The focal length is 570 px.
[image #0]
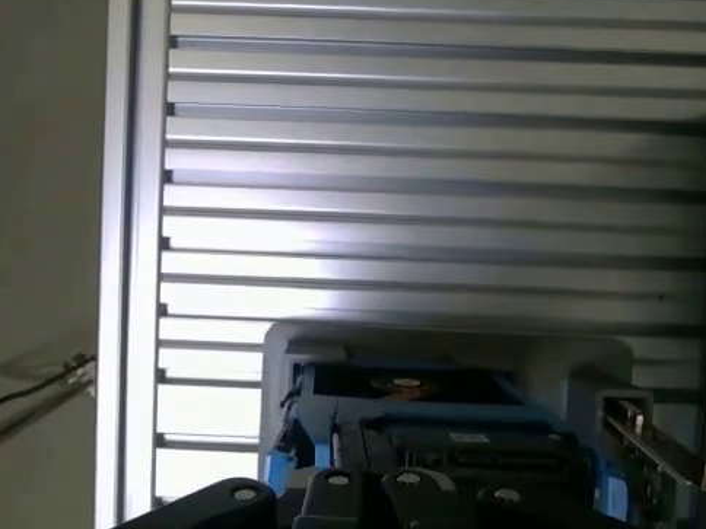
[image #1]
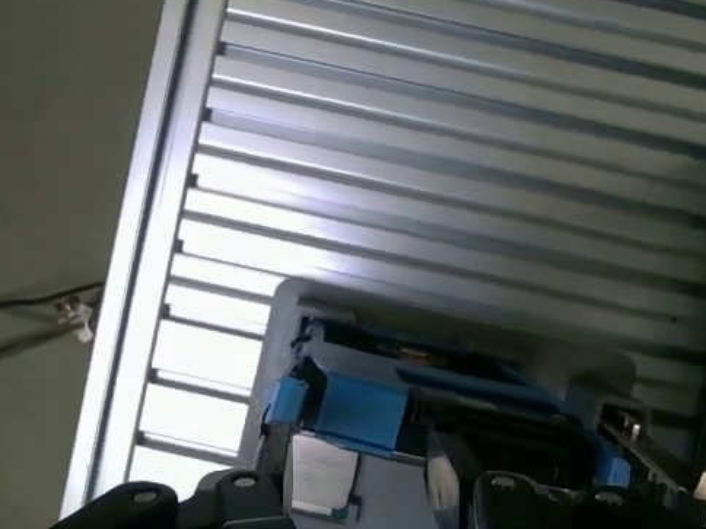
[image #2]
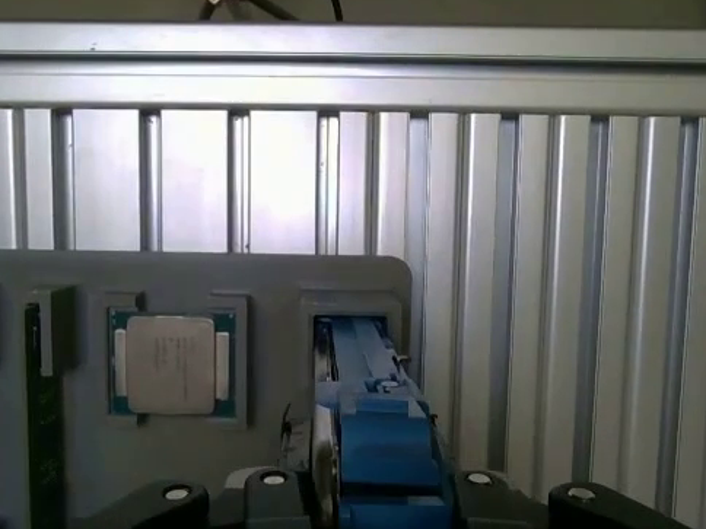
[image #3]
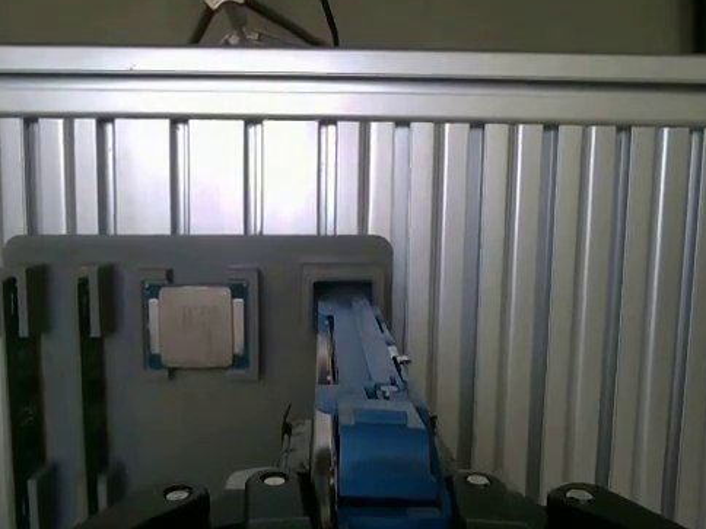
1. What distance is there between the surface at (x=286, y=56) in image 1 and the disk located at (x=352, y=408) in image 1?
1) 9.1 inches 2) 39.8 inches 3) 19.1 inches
1
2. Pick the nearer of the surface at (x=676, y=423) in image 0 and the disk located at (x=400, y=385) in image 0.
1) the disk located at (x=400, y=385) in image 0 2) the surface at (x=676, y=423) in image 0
1
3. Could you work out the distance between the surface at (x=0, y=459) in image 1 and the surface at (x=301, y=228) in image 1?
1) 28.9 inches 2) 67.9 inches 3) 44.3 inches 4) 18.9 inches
3
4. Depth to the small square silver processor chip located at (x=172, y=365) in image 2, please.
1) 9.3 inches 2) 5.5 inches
1
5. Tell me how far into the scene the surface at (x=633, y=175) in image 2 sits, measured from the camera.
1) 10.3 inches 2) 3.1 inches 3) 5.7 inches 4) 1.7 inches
1
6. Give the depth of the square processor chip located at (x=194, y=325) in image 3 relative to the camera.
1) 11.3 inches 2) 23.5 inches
1
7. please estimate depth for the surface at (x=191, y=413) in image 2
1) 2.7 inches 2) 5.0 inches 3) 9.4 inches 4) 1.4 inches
3
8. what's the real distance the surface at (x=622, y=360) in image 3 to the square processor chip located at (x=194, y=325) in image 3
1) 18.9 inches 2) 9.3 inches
2
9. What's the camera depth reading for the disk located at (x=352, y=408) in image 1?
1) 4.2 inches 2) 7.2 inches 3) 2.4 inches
2
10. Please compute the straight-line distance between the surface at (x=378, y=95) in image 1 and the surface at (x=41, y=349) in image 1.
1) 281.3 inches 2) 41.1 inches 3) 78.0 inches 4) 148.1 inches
2
